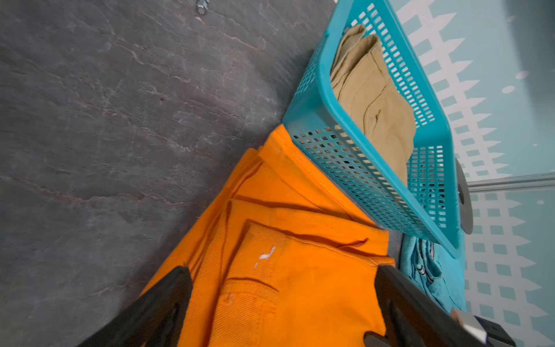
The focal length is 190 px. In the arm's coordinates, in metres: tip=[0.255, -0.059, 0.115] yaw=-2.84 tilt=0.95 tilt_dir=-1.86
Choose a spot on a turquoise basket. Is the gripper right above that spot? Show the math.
Turquoise basket: at (417, 210)
Spot straight below the gripper: (212, 257)
Offset right in the image ≈ 0.198 m
Offset up in the image ≈ 0.041 m
Image right, in the arm's axes = (cos(yaw), sin(yaw)) = (cos(-2.84), sin(-2.84)) = (-0.955, -0.297)
Image up, in the arm's axes = (-sin(yaw), cos(yaw)) = (0.297, -0.955)
Move = offset right × image right + offset up × image up = 0.198 × (-0.955, -0.297) + 0.041 × (0.297, -0.955) = (-0.177, -0.098) m
New position = tip + move = (0.255, -0.059) + (-0.177, -0.098) = (0.078, -0.157) m
Distance to move = √((-0.177)² + (-0.098)²) = 0.202 m
Lined up (within 0.02 m)? 0.202 ≥ 0.02, so no
